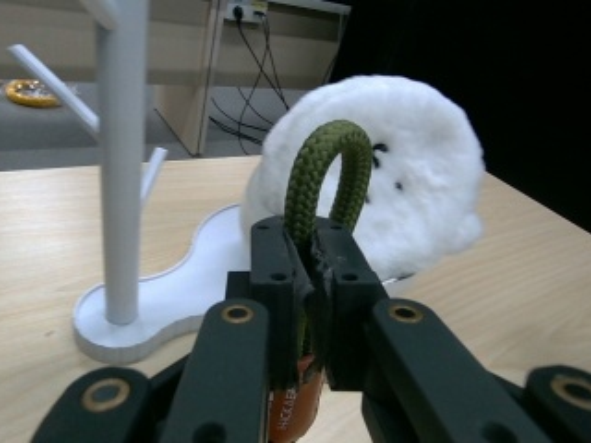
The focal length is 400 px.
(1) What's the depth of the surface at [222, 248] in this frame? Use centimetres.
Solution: 32.8 cm.
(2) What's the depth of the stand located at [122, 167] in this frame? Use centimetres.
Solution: 18.3 cm.
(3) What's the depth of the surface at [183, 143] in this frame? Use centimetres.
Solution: 186.2 cm.
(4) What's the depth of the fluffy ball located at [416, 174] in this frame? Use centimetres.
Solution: 26.8 cm.
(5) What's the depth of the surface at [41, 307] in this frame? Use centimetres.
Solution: 25.1 cm.
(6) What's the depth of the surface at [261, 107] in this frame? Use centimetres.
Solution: 214.9 cm.
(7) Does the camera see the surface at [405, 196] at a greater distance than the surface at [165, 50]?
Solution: No.
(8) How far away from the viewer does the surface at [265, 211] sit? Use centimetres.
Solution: 25.0 cm.
